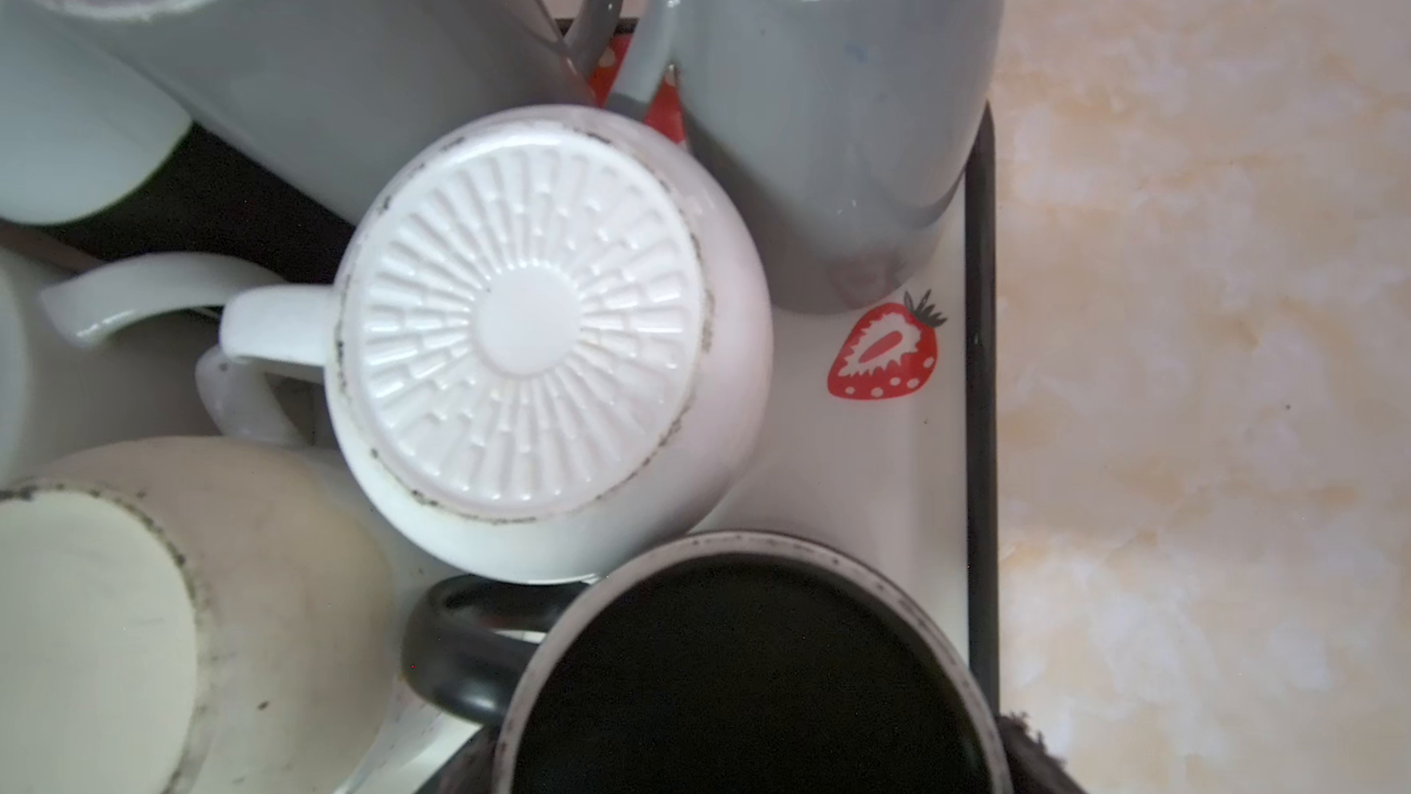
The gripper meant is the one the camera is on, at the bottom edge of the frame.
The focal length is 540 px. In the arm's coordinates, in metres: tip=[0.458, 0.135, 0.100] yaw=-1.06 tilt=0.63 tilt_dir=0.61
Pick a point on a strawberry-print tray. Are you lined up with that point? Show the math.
Strawberry-print tray: at (928, 487)
Spot straight below the gripper: (757, 650)
Error right in the image ≈ 0.057 m
Error up in the image ≈ 0.051 m
Image right, in the arm's axes = (cos(yaw), sin(yaw)) = (cos(-1.06), sin(-1.06)) = (0.489, -0.872)
Image up, in the arm's axes = (-sin(yaw), cos(yaw)) = (0.872, 0.489)
Move = error right × image right + error up × image up = 0.057 × (0.489, -0.872) + 0.051 × (0.872, 0.489) = (0.072, -0.025) m
New position = tip + move = (0.458, 0.135) + (0.072, -0.025) = (0.530, 0.110) m
Distance to move = √(0.072² + (-0.025)²) = 0.076 m
Lined up (within 0.02 m)? 0.076 ≥ 0.02, so no
